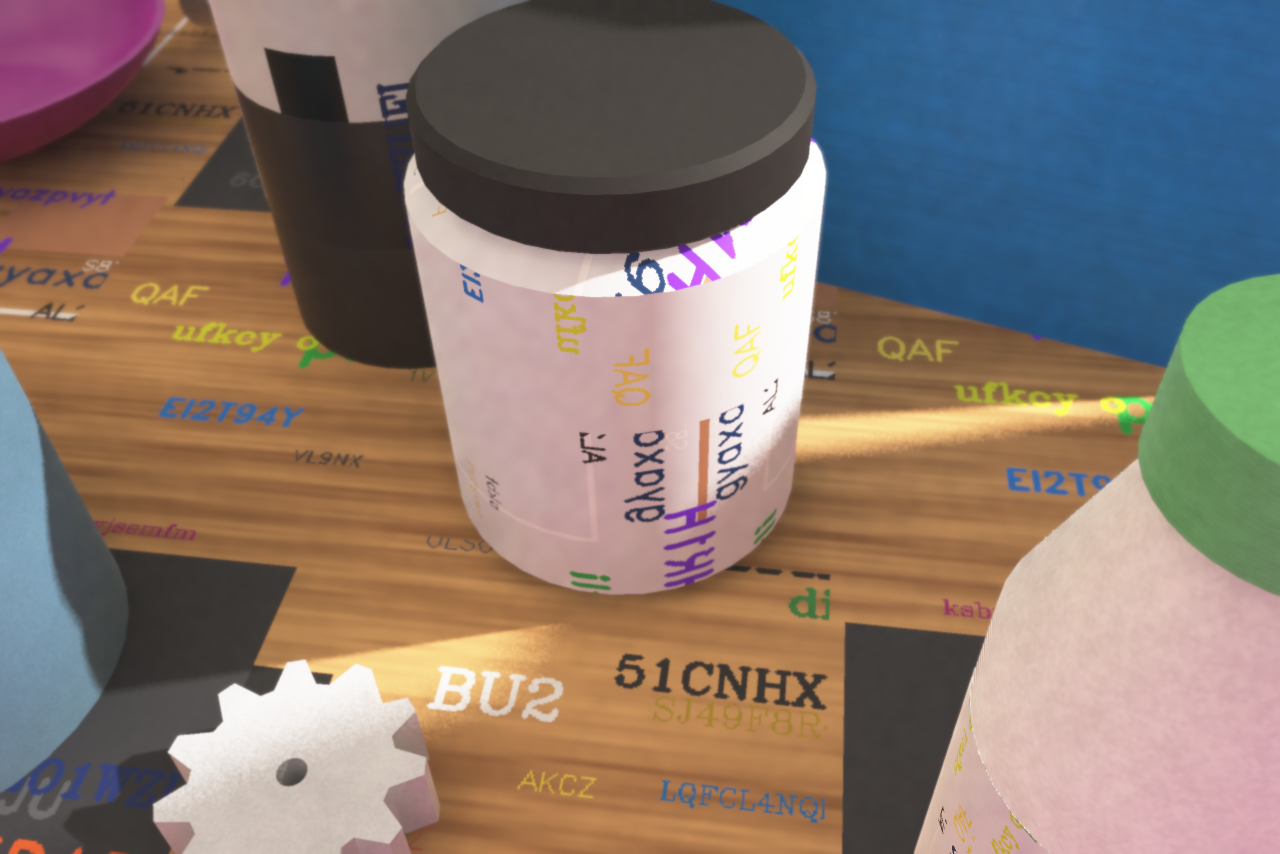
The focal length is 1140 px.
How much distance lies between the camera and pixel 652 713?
0.236 metres

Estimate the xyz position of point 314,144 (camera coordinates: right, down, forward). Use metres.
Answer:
(-0.076, -0.066, 0.267)

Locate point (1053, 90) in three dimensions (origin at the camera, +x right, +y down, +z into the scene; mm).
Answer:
(99, -80, 272)

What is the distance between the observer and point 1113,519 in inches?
4.48

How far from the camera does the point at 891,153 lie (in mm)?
301

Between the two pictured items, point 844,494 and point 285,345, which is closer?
point 844,494

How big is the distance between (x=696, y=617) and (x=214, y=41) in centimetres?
34.1

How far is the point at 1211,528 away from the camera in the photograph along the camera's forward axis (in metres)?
0.098

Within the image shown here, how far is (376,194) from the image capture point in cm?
27.5

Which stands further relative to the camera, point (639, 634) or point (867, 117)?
point (867, 117)

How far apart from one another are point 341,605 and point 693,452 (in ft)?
0.302

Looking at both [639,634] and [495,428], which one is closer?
[495,428]

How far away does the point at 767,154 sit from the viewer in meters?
0.190

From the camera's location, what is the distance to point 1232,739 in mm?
106

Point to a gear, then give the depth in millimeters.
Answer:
(302, 772), 214 millimeters

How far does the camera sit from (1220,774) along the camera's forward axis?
10.7cm

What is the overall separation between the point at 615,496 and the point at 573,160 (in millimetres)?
71

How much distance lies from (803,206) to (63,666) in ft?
0.561
